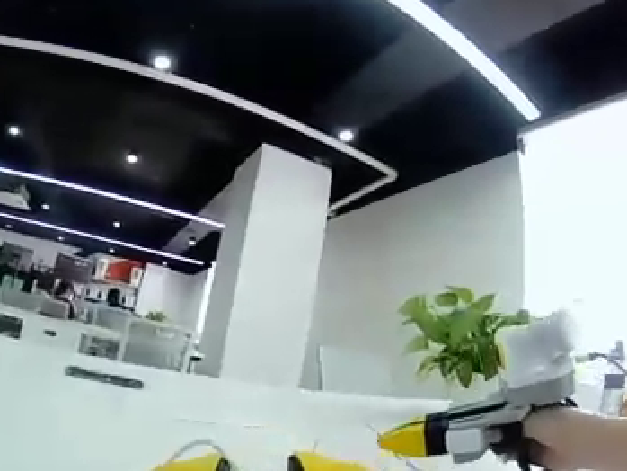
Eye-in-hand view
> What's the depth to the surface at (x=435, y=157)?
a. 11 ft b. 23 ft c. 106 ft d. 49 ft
a
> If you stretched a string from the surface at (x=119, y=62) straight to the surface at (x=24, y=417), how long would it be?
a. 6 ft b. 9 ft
b
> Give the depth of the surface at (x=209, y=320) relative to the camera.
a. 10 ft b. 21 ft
a
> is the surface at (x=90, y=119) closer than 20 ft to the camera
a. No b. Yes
b
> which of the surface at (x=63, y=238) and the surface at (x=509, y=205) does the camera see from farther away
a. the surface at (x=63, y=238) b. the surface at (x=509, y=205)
a
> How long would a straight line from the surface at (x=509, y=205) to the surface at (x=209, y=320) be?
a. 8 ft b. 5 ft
a
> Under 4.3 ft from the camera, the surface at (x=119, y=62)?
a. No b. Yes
a
